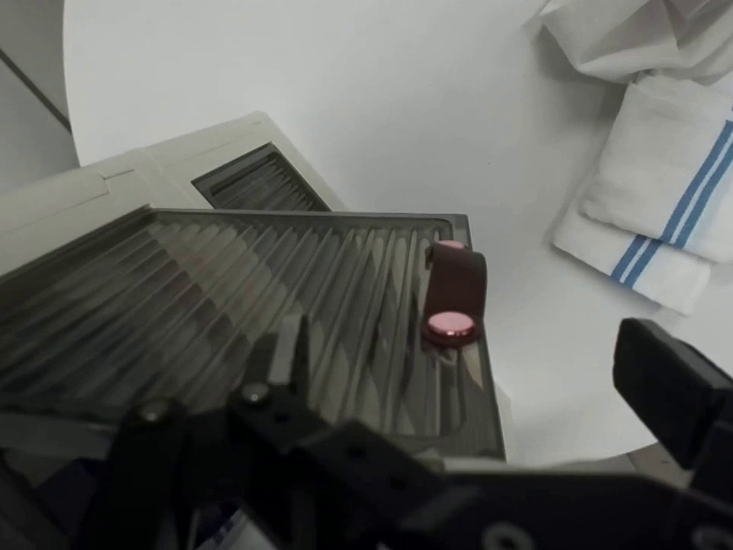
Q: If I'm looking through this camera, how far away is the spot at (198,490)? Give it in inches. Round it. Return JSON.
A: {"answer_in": 4}
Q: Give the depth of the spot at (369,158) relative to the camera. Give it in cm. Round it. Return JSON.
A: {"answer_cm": 63}
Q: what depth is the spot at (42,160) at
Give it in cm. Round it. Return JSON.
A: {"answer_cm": 78}
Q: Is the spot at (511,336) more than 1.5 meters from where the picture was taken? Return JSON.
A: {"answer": false}
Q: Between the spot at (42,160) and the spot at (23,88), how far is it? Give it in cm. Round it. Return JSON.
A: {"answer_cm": 14}
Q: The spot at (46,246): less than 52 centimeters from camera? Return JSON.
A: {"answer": true}
